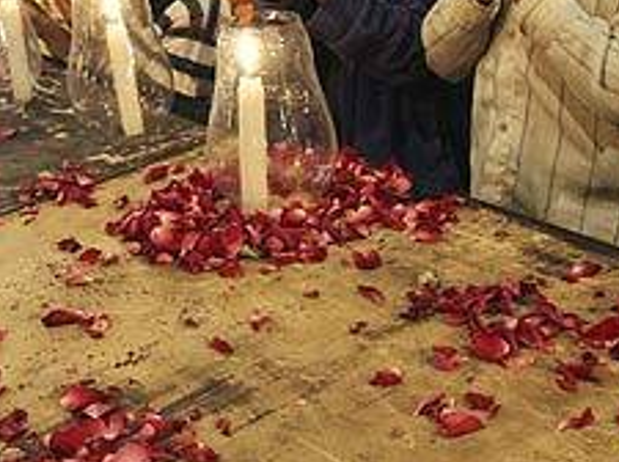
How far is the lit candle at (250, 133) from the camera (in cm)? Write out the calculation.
Edge pixels: (249, 70), (255, 212)
Real size ≈ 17.4 cm
Size in the image = √((255 − 249)² + (212 − 70)²) = 142 px
Focal length ≈ 1150 px
Distance = focal length × real size / size in the image = 1150 × 17.4 / 142 = 140.9 cm
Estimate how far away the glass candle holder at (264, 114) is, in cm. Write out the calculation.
Edge pixels: (264, 14), (264, 210)
Real size ≈ 24.6 cm
Size in the image = 210 − 14 = 196 px
Distance = focal length × real size / size in the image = 1150 × 24.6 / 196 = 144.3 cm
